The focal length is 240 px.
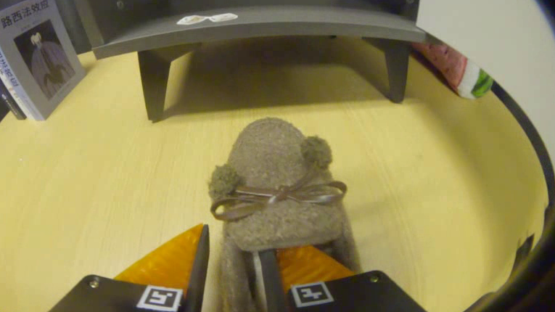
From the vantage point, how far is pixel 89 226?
0.553 ft

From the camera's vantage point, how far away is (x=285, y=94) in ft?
1.04

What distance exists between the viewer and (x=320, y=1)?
247 millimetres

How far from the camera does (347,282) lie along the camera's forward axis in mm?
78

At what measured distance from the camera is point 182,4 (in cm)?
24.0

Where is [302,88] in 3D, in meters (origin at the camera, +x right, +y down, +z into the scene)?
(0.039, -0.108, 0.328)

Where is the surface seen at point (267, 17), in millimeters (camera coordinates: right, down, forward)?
(-3, -144, 182)

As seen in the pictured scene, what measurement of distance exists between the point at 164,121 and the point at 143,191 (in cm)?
11.4

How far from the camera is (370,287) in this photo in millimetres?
72

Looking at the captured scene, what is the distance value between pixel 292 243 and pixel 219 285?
90 mm

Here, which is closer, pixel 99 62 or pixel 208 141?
pixel 208 141

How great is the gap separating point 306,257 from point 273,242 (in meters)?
0.02

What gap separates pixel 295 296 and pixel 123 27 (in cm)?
28.8

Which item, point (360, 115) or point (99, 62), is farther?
point (99, 62)

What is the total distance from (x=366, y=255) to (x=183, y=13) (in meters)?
0.33

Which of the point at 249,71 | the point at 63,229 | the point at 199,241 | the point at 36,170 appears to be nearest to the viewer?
the point at 199,241

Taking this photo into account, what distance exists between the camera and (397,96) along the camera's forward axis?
0.31m

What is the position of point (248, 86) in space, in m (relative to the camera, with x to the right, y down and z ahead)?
(-0.040, -0.114, 0.326)

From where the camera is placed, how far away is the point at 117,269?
148 mm

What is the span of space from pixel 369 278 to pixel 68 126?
40.4 cm

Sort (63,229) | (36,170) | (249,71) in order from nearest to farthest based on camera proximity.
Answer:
1. (63,229)
2. (36,170)
3. (249,71)

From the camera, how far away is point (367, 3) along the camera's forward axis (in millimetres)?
268

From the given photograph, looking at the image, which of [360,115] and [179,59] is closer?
[360,115]
